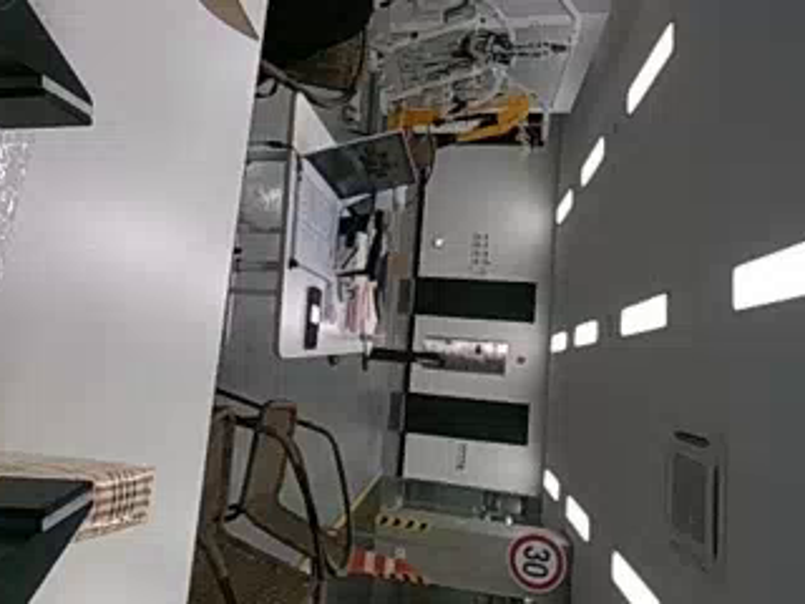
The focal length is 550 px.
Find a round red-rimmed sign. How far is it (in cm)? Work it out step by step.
Pixel: (534, 552)
Edges: (509, 563), (567, 563)
Span in pixels = 567 - 509 = 58 px
Actual span: about 45.0 cm
Depth = focal length * actual span / span in pixels = 550 * 45.0 / 58 = 426.7 cm
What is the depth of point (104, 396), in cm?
44.0
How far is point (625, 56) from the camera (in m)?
6.118
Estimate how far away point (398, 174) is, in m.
1.437
